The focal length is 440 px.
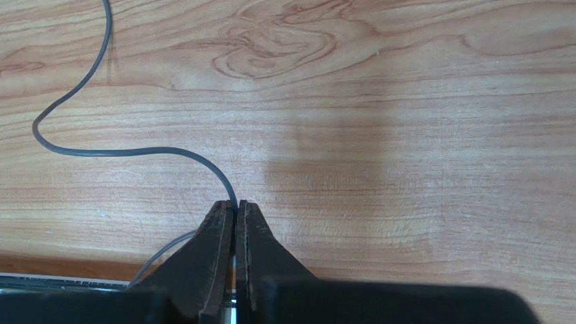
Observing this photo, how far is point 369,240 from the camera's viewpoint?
17.1 centimetres

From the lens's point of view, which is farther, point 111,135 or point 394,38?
point 111,135

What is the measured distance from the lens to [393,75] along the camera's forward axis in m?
0.157

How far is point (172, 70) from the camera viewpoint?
6.74 inches

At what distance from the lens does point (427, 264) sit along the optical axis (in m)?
0.169

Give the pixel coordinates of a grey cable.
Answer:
(109, 153)

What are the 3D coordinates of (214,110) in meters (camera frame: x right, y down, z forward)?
(-0.029, -0.020, 0.172)

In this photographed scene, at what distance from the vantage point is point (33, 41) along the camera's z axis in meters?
0.180

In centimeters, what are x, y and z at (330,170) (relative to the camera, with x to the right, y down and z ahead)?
(1.5, 0.3, 16.9)

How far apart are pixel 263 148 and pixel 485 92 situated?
0.256ft

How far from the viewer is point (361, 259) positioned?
0.570ft

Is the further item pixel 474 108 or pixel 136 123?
pixel 136 123

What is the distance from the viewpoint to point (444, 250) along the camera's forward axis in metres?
0.167

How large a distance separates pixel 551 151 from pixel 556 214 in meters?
0.021

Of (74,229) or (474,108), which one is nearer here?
(474,108)

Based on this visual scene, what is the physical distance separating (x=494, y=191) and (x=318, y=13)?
8.6cm

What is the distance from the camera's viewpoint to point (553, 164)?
0.154m
